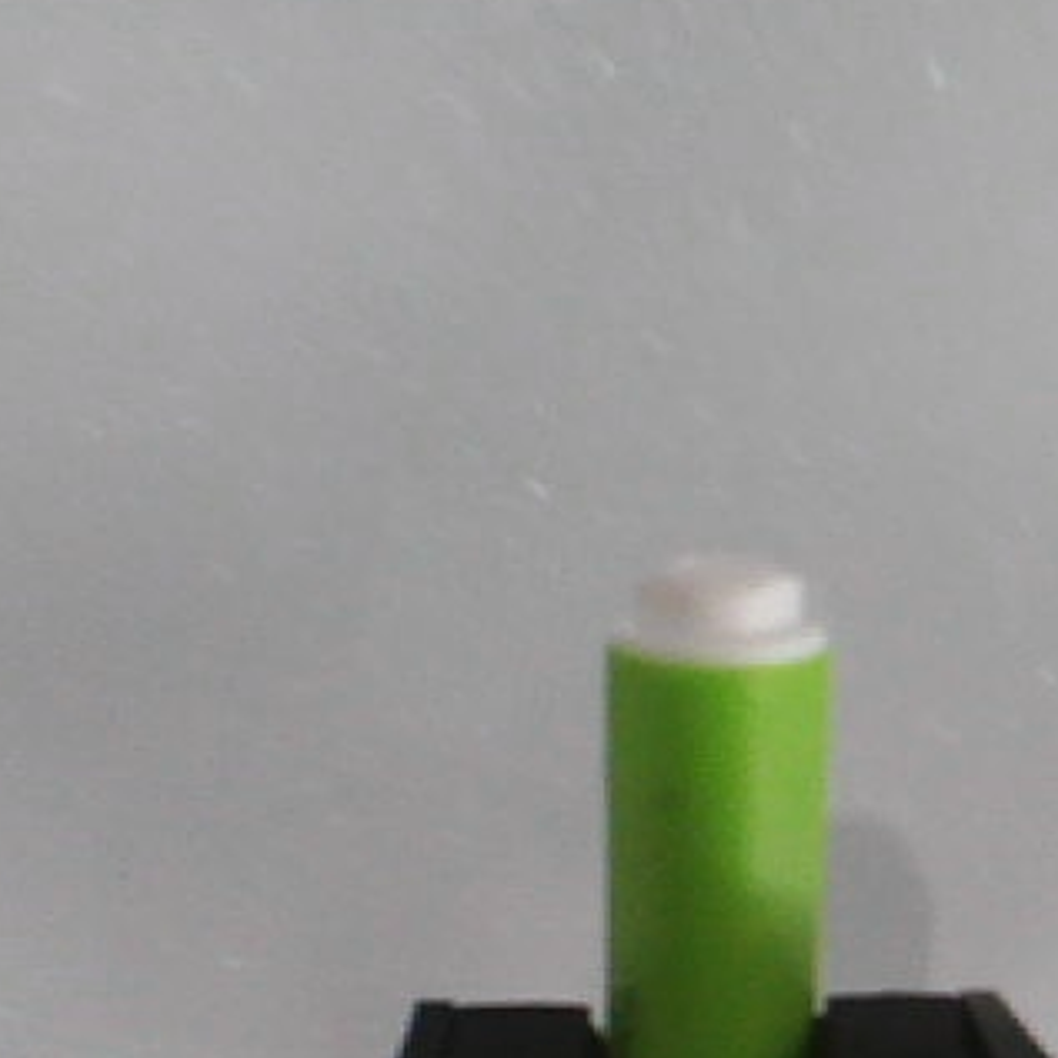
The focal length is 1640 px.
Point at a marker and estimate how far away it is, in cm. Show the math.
Position in the image: (712, 1026)
Endpoints: (612, 1046), (806, 1046)
Apparent size = 806 - 612 = 194 px
Actual size ≈ 1.3 cm
Distance from the camera = focal length × actual size / apparent size = 1640 × 1.3 / 194 = 11.0 cm
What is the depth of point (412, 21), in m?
0.144
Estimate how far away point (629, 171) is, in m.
0.144
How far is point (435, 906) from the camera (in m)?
0.152
